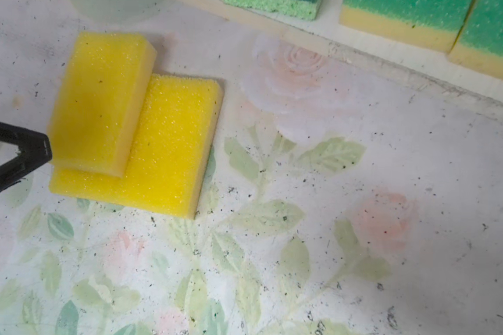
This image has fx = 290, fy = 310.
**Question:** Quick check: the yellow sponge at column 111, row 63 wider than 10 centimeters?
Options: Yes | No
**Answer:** No

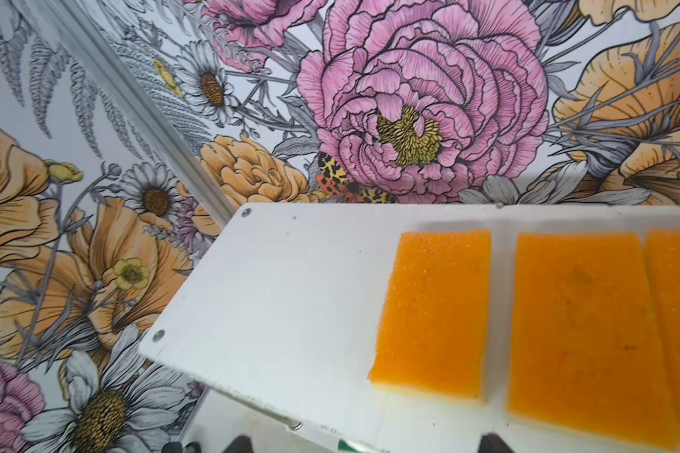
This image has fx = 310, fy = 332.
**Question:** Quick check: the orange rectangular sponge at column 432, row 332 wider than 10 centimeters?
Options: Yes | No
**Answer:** No

